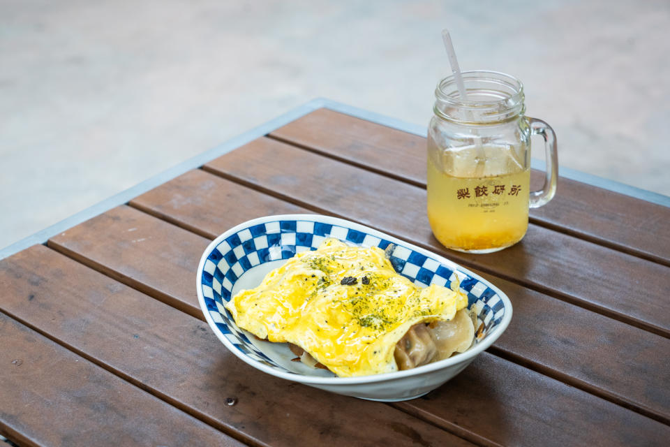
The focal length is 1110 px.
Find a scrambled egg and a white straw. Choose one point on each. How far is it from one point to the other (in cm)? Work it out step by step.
Scrambled egg: at (341, 308), depth: about 71.3 cm
White straw: at (464, 98), depth: about 82.3 cm
Offset in the image plane: about 17.3 cm
Depth offset = 82.3 - 71.3 = 11.0 cm
Distance = sqrt(offset in the image plane^2 + depth offset^2) = sqrt(17.3^2 + 11.0^2) = 20.5 cm
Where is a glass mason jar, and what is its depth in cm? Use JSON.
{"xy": [484, 163], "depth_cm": 83.5}
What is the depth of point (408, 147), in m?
1.03
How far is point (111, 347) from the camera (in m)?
0.76
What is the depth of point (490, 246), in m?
0.86
